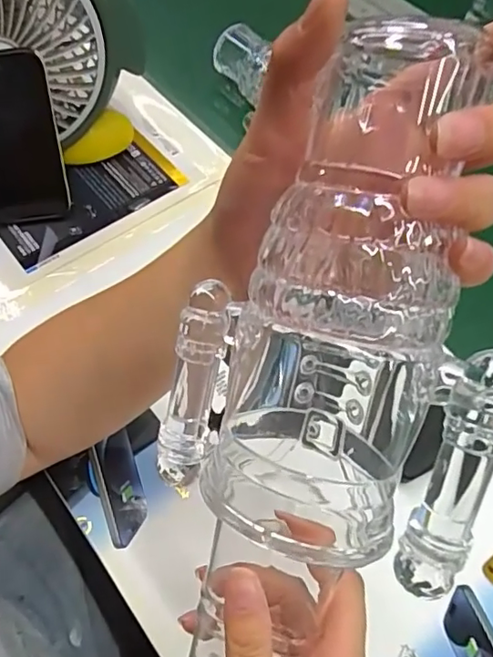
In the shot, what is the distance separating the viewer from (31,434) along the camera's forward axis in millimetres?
335

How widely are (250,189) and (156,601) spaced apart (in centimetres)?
29.6

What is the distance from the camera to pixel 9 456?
12.87 inches

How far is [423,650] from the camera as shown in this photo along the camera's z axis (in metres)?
0.382

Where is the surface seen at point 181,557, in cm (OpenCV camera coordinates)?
(-5.1, 16.6, 38.2)

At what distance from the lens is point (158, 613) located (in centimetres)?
36.5

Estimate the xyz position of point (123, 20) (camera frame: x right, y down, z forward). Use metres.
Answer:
(-0.118, -0.277, 0.497)

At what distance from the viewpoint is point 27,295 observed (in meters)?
0.486

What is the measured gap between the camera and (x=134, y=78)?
21.39 inches

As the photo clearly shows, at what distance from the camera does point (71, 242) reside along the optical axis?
1.687 ft

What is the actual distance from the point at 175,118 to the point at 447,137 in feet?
1.578

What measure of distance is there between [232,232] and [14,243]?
1.161 feet

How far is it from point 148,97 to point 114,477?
1.268 feet

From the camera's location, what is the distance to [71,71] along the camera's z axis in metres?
0.497

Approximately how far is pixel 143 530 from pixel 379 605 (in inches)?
6.75

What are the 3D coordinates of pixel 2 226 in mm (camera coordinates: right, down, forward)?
(-248, -100, 516)

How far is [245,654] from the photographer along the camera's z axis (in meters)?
0.209

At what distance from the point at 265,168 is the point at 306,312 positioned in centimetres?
5.9
